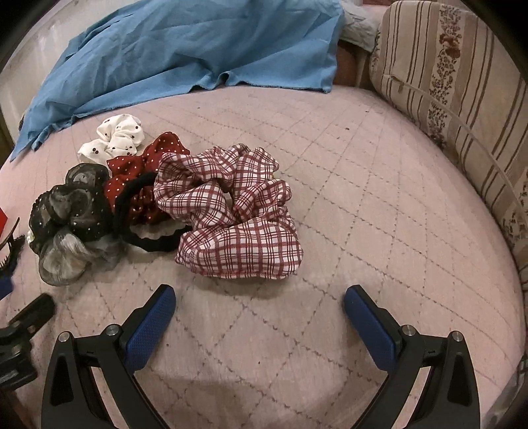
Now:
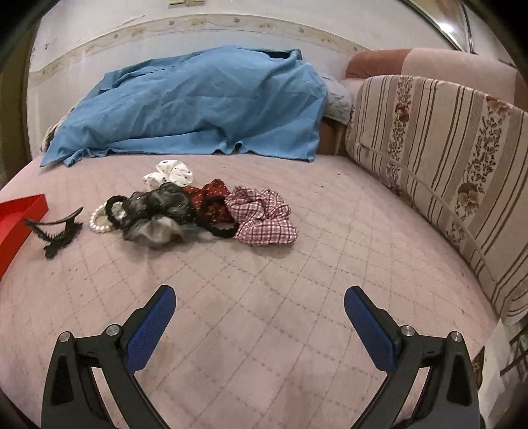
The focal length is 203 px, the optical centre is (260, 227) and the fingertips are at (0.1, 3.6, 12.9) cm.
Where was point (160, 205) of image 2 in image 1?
[58, 216]
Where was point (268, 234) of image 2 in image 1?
[234, 262]
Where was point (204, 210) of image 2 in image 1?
[123, 208]
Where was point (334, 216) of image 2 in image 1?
[372, 185]
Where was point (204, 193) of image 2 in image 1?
[142, 163]
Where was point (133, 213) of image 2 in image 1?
[40, 231]
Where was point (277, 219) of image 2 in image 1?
[256, 222]
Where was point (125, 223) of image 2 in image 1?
[36, 248]
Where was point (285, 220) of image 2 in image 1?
[274, 225]
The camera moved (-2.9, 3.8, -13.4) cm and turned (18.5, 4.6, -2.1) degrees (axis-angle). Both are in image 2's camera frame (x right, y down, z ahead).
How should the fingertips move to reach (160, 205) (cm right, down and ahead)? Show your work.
In image 1: (58, 216)
Lens distortion: too large to triangulate
Depth ≈ 20.6 cm
Right of the camera ≈ -11.2 cm
Down from the camera ≈ -2.5 cm
Offset = (right, down, depth) - fingertips = (-11.2, -2.5, 20.6) - (0.1, 3.6, 12.9) = (-11.3, -6.1, 7.7) cm
Between the fingers? no
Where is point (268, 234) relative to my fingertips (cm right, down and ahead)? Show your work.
In image 1: (234, 262)
Lens distortion: small
With the camera's turn undone = (234, 262) rotated by (-18.5, -4.6, 2.1) degrees = (210, 336)
Shift in y = 336 - 234 = 102 px
Pixels from centre = 336 - 227 = 109 px
Depth = (focal length × move down - pixels from centre × move ahead) / shift = (203 × 3.8 - 109 × (-13.4)) / 102 = (771.4 - (-1460.6)) / 102 = 2232 / 102 = 21.9 cm
Right of the camera = (x - centre x) × depth / focal length = (268 - 260) × 21.9 / 203 = 0.9 cm
Down from the camera = (y - centre y) × depth / focal length = (234 - 227) × 21.9 / 203 = 0.8 cm
Offset = (right, down, depth) - fingertips = (0.9, 0.8, 21.9) - (0.1, 3.6, 12.9) = (0.8, -2.8, 9.0) cm
Between the fingers? no
